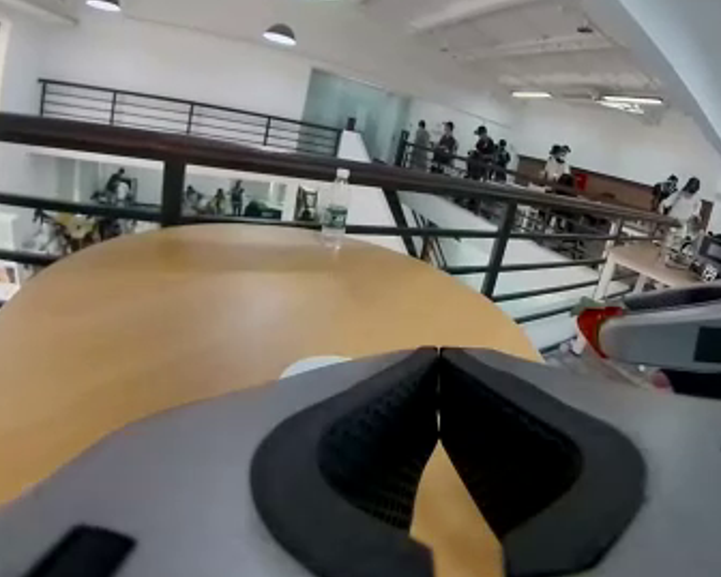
**From this vantage point, how far off is the surface at <535, 97> in feet? Return JSON.**
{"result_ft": 17.9}

**From where this photo was taken, how far away is the surface at <417, 267> in feet? Return JSON.**
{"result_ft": 3.1}

**How far is the surface at <340, 144> located from the surface at <531, 95> in feet? Return JSON.**
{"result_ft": 14.1}

